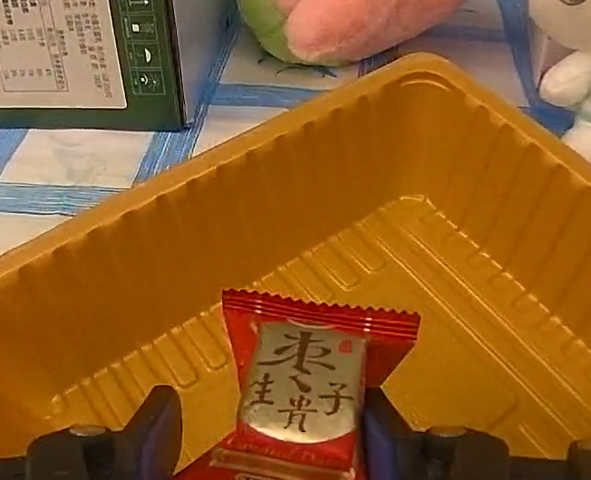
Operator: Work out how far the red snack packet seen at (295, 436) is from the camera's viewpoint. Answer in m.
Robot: ~0.131 m
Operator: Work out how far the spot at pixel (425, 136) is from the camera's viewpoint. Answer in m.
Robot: ~0.332 m
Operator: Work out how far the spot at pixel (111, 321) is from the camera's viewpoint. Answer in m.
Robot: ~0.280 m
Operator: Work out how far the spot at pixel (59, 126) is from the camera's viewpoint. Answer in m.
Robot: ~0.415 m
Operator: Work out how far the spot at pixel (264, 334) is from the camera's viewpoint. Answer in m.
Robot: ~0.150 m
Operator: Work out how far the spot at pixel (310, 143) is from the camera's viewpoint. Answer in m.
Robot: ~0.302 m
